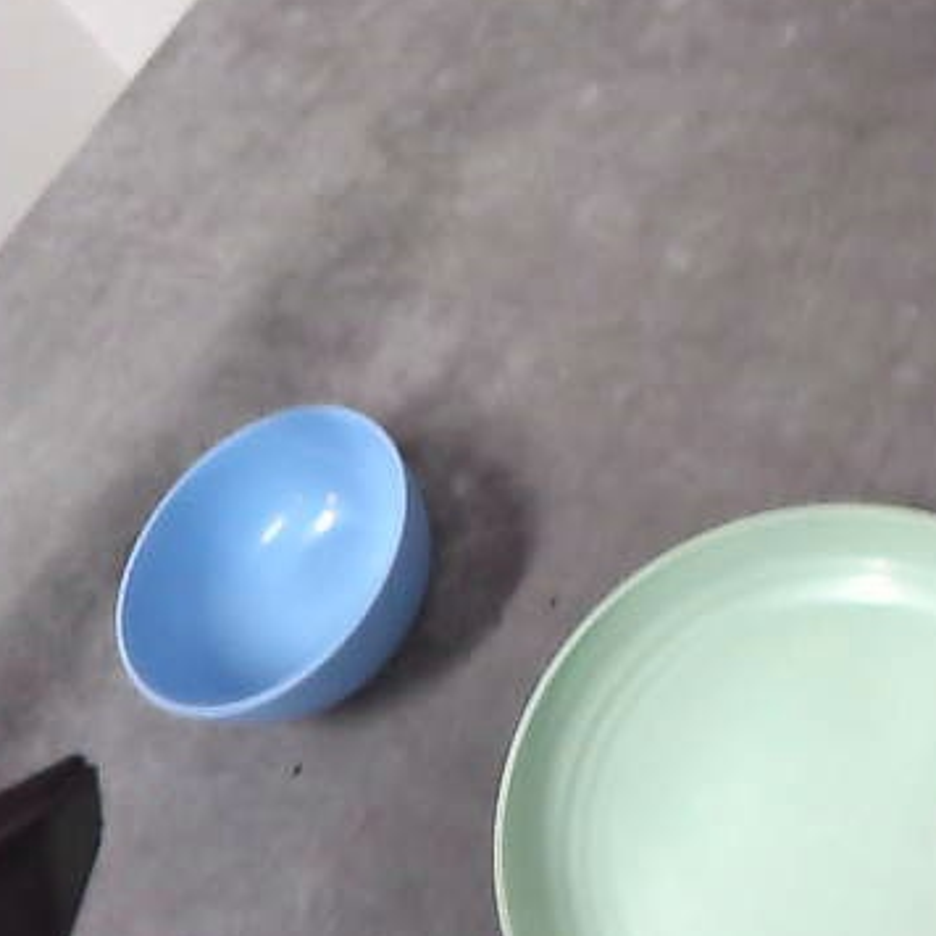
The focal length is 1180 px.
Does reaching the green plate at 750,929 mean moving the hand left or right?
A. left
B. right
B
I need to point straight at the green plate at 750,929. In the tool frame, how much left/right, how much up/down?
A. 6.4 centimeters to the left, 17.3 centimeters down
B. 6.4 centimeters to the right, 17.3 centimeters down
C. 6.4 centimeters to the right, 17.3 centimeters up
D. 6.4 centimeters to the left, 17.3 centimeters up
B
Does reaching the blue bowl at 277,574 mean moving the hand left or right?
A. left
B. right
A
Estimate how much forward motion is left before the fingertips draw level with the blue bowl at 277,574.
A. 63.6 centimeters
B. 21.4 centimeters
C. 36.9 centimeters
C
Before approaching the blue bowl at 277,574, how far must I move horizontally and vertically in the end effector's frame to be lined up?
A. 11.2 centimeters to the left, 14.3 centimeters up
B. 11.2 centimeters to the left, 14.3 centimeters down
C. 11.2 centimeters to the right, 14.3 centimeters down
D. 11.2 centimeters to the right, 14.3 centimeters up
B
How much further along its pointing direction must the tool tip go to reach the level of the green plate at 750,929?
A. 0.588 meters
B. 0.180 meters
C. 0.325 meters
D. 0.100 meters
B
